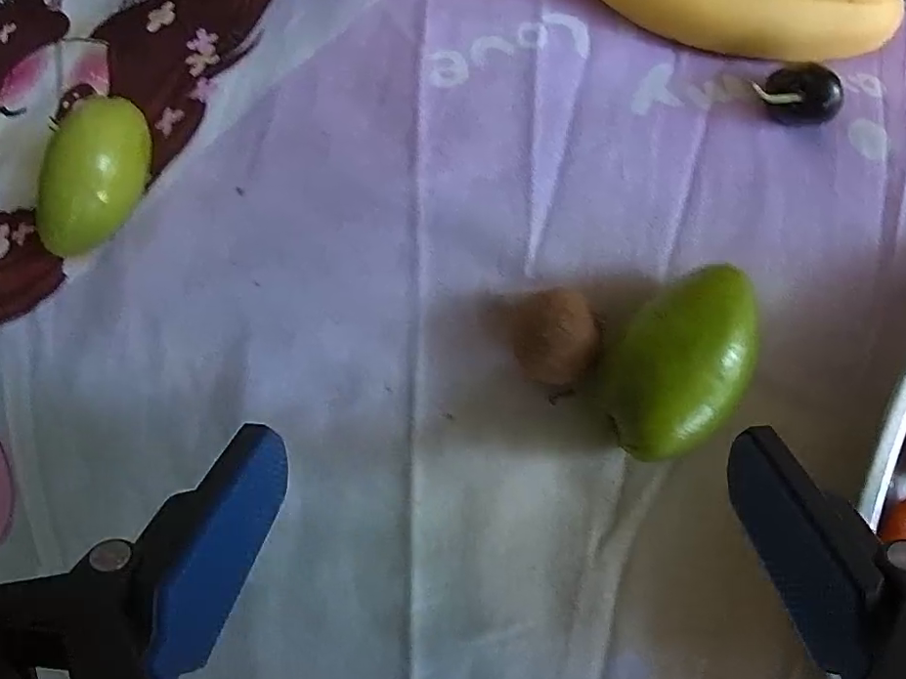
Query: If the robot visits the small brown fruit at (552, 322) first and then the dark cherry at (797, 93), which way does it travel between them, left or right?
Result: right
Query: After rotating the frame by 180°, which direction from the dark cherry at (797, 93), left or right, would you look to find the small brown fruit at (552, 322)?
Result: right
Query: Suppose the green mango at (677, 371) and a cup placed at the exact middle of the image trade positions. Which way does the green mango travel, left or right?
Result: left
